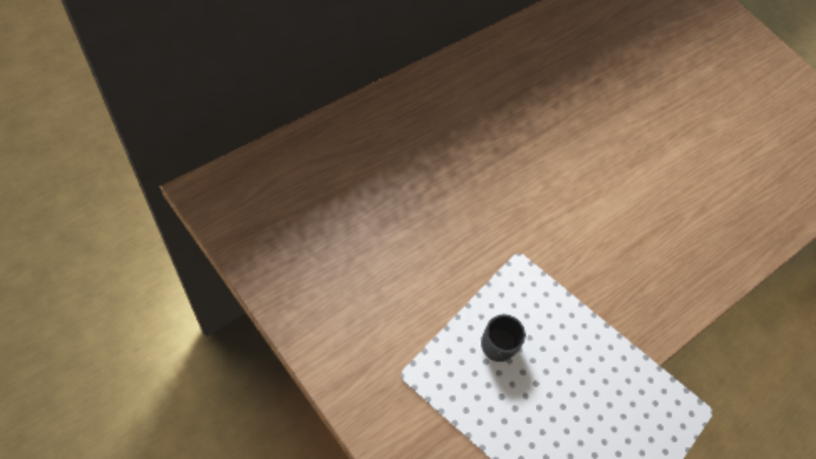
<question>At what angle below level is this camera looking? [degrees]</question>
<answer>60</answer>
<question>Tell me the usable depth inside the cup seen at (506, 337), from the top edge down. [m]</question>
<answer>0.039</answer>
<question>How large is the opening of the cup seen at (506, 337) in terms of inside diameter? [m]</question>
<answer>0.045</answer>
